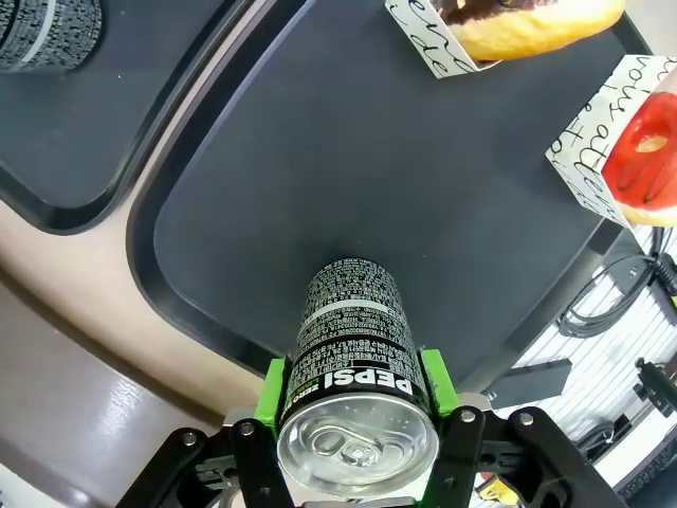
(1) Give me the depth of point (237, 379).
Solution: Roughly 25.5 cm from the viewpoint.
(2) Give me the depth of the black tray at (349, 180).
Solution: Roughly 20.8 cm from the viewpoint.
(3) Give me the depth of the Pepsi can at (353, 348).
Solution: Roughly 12.1 cm from the viewpoint.
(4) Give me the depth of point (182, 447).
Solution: Roughly 9.0 cm from the viewpoint.
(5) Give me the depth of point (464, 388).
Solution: Roughly 27.1 cm from the viewpoint.
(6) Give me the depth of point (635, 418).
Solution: Roughly 53.9 cm from the viewpoint.
